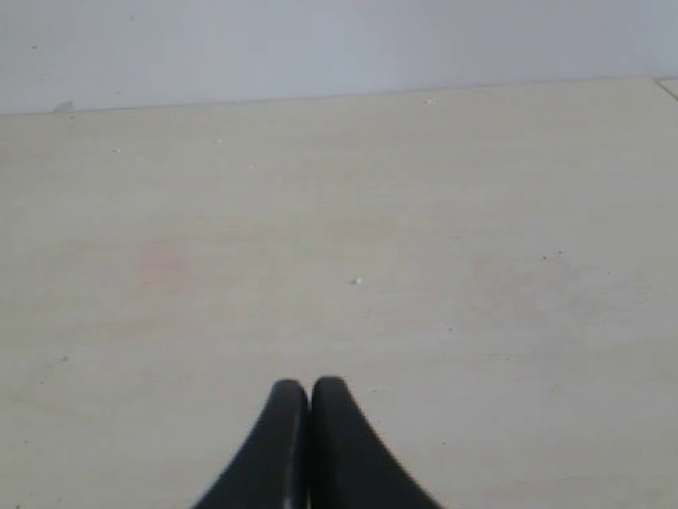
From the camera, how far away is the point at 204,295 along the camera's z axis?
0.400 metres

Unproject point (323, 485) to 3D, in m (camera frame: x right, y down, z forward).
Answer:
(-0.002, 0.031, 0.089)

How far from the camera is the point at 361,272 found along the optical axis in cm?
41.3

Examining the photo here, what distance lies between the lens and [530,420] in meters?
0.317

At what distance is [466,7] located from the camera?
1.961 feet

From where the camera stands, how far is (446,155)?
536 millimetres

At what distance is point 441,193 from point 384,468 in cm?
41.4

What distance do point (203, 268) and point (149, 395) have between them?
0.108 metres

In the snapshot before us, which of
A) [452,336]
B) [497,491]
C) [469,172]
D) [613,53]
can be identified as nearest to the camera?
[497,491]

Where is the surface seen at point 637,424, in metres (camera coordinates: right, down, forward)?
(0.138, 0.079, 0.314)

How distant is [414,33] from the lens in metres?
0.609

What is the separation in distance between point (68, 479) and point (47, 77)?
0.442 m

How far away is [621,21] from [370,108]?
0.787 ft

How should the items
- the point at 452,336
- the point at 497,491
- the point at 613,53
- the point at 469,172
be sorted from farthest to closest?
1. the point at 613,53
2. the point at 469,172
3. the point at 452,336
4. the point at 497,491

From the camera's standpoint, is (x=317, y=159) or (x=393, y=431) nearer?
(x=393, y=431)

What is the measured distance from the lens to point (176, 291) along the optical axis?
0.404 meters

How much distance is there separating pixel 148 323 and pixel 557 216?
27.9cm

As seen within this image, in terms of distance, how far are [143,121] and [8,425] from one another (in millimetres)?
355

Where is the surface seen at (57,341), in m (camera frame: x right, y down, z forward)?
(-0.160, 0.050, 0.371)

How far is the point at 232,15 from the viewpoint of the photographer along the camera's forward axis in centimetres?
58.7

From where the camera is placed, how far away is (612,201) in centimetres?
47.0

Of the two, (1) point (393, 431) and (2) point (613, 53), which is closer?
(1) point (393, 431)

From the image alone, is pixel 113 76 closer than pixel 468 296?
No
